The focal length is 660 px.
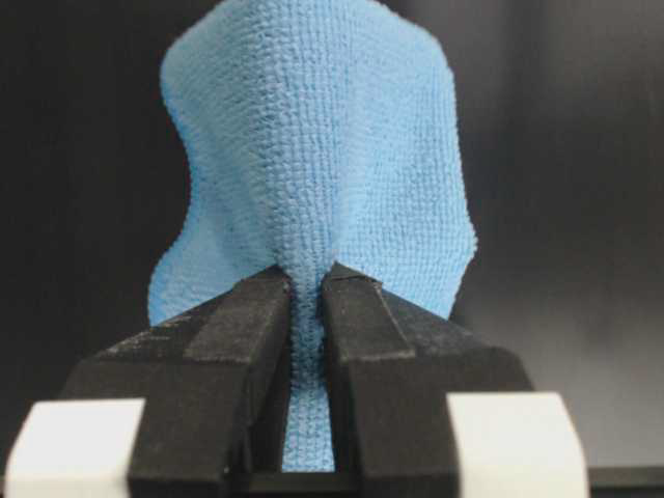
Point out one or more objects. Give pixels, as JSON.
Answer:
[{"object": "blue towel", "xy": [310, 155]}]

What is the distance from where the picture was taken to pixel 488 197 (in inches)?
12.05

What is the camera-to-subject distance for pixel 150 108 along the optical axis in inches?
11.58

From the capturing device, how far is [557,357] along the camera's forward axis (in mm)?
329

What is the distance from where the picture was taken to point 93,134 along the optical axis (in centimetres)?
29.7

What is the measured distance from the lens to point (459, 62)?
291 mm

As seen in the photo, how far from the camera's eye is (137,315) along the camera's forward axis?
0.316 meters

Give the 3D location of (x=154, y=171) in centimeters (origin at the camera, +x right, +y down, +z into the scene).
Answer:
(-7.6, -3.3, 30.1)

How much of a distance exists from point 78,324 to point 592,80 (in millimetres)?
264

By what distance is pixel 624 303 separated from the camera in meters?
0.320

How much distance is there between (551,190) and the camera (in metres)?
0.305

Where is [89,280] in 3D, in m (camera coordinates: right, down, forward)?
(-0.110, 0.017, 0.315)

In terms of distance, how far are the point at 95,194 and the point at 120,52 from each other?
0.065 metres

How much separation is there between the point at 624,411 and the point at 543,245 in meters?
0.101

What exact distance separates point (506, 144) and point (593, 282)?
81 millimetres
